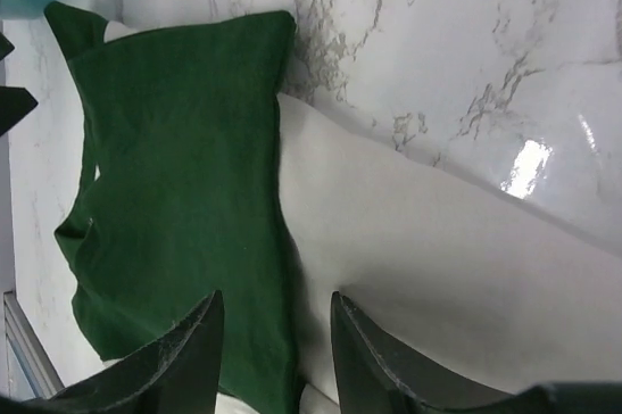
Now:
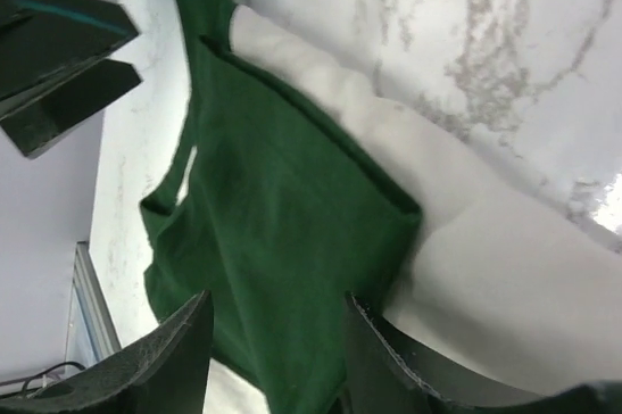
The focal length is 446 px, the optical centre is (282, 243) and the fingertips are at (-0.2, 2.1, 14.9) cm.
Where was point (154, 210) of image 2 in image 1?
[69, 236]
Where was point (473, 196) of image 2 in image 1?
[327, 148]
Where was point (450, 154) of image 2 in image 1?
[304, 116]
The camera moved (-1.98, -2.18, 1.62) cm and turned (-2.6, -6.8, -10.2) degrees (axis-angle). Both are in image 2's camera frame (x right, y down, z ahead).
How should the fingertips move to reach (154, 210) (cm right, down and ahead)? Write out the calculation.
In image 1: (69, 236)
Lens distortion: small
Corrected for the turn = (69, 236) rotated by (2.6, 6.8, 10.2) degrees = (136, 185)
Parallax in y = 185 - 210 = -25 px
Pixels from centre = 185 - 243 = -58 px
Depth = (focal length · move down - pixels from centre · move ahead) / parallax = (446 · (-2.18) - (-58) · 1.62) / (-25) = (-972.28 - (-93.96)) / (-25) = -878.32 / (-25) = 35.1 cm
Right of the camera = (x - centre x) · depth / focal length = (154 - 282) · 35.1 / 446 = -10.1 cm
Down from the camera = (y - centre y) · depth / focal length = (210 - 243) · 35.1 / 446 = -2.6 cm
Offset = (right, down, depth) - fingertips = (-10.1, -2.6, 35.1) - (-0.2, 2.1, 14.9) = (-9.9, -4.7, 20.2) cm
Is that point where the fingertips would close? no
